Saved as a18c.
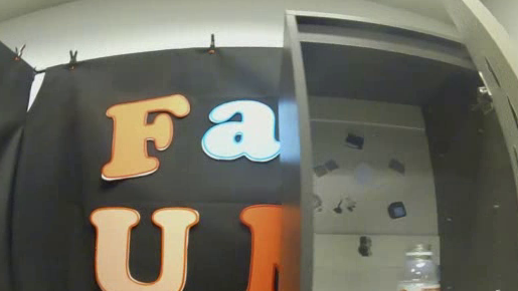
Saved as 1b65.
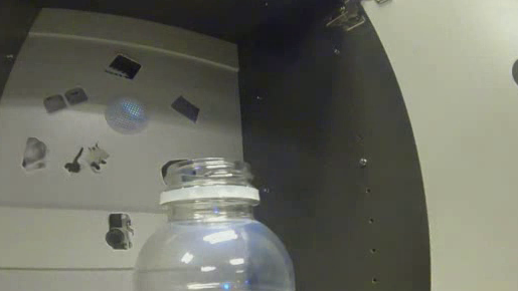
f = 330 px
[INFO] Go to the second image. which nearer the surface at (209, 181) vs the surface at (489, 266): the surface at (209, 181)
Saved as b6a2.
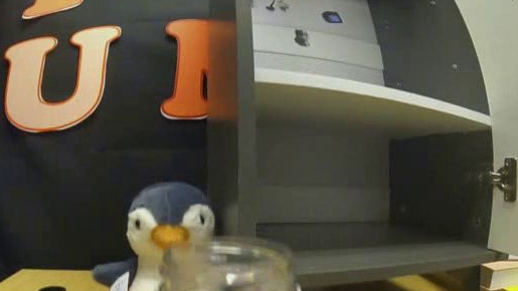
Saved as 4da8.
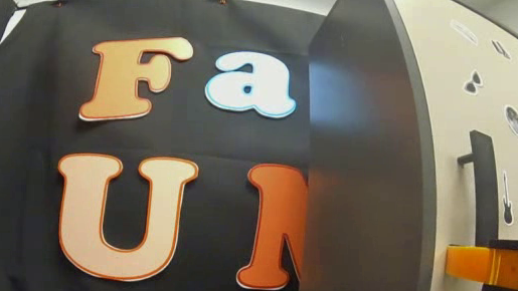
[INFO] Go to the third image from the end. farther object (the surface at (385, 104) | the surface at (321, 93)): the surface at (321, 93)
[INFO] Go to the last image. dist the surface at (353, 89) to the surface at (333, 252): 26.9 centimeters
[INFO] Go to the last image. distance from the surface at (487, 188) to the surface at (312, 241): 33.7 centimeters
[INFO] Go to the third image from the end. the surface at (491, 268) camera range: 17.6 centimeters
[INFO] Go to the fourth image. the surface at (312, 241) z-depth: 51.3 centimeters
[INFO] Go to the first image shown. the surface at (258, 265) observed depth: 73.7 centimeters
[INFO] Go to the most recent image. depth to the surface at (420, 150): 27.8 centimeters
